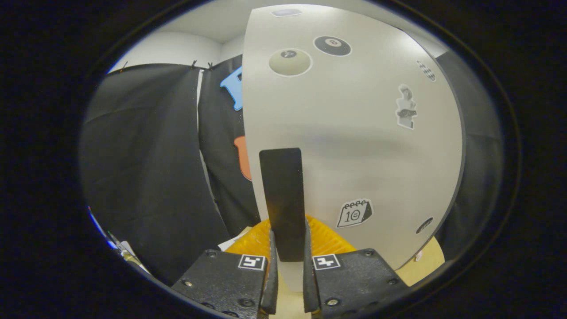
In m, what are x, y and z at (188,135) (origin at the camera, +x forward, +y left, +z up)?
(0.884, 0.750, 0.259)

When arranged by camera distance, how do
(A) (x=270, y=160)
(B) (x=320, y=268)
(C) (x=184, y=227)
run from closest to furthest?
(B) (x=320, y=268)
(A) (x=270, y=160)
(C) (x=184, y=227)

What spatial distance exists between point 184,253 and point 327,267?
1342 mm

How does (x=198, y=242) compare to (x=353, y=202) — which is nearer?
(x=353, y=202)

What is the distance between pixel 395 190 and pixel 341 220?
0.08 metres

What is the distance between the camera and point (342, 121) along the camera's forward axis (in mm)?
141

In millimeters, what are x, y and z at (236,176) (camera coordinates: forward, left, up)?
(928, 342, -82)

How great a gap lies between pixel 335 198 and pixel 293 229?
0.06m

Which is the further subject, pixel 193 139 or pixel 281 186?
pixel 193 139

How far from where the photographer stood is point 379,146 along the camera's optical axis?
0.462ft

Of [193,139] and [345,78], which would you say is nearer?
[345,78]

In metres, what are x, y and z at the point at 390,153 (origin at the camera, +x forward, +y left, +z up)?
(0.140, -0.121, 0.017)

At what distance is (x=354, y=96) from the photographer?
0.435 ft

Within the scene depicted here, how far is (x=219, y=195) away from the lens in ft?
3.26

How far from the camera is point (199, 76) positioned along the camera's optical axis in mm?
893

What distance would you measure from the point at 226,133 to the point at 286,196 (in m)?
0.94

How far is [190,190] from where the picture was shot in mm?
887

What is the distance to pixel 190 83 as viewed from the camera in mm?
817

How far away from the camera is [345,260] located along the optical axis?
6.4cm

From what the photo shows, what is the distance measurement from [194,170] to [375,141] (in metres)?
1.12

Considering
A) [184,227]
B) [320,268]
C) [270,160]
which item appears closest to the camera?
[320,268]

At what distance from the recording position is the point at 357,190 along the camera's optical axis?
14.7 centimetres

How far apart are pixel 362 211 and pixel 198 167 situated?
1.11 meters
